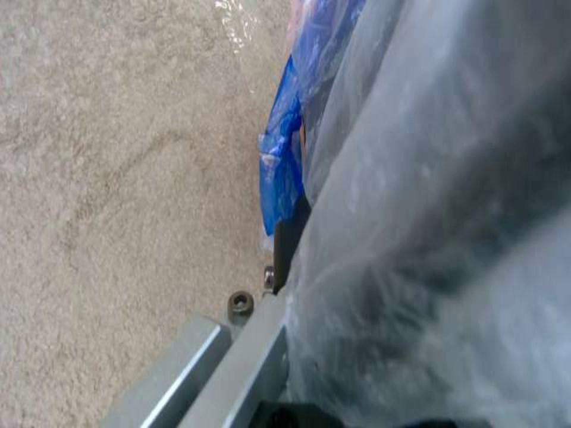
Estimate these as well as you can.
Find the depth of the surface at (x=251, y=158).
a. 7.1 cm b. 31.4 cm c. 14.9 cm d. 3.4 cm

b

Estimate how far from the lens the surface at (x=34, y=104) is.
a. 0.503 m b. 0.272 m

b

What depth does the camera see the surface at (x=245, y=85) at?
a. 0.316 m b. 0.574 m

a

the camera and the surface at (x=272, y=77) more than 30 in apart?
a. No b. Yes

a

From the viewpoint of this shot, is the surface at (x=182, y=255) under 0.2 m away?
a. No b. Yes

a

